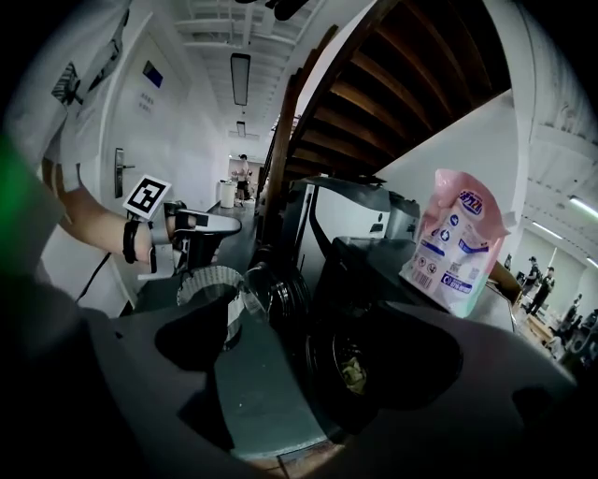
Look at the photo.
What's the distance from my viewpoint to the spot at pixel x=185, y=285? roughly 67.4 centimetres
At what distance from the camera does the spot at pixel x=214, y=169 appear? roughly 299.7 centimetres
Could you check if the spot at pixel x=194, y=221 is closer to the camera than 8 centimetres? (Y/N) N
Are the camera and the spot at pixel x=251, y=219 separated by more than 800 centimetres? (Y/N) N
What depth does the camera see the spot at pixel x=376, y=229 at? roughly 72.5 centimetres
